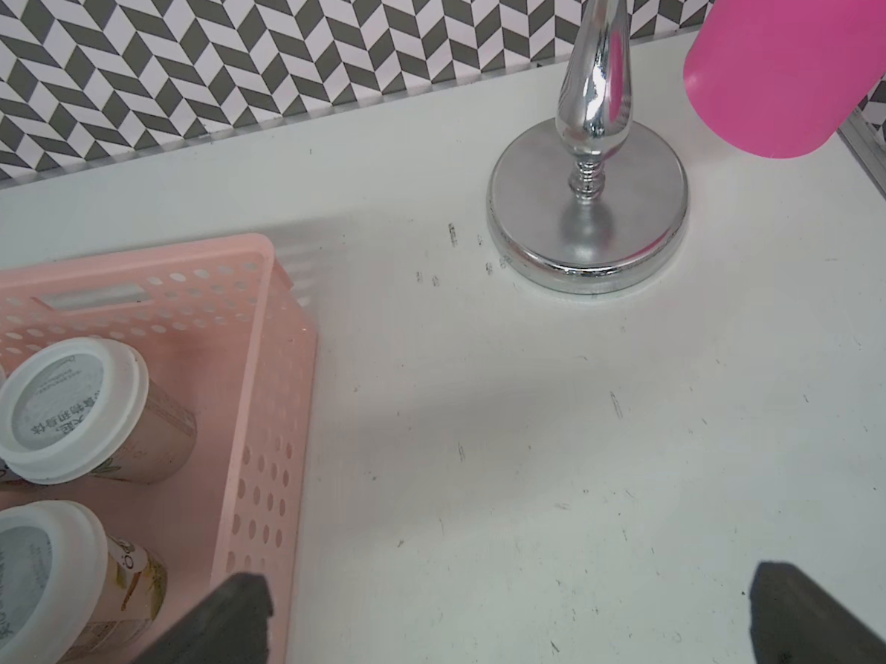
**Question:** How big is the sideways gap from the hand to the chrome stand at pixel column 588, row 222, and which way (inches)? Format: JSON Count right as positive.
**Answer:** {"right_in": 3.0}

**Question:** How far into the scene is the chrome stand at pixel column 588, row 222, counting from the camera (inches)? Format: JSON
**Answer:** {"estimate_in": 13.7}

**Question:** What's the straight-line gap from fingertip to the basket at pixel column 249, row 429 (inches)? Format: JSON
**Answer:** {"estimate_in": 7.3}

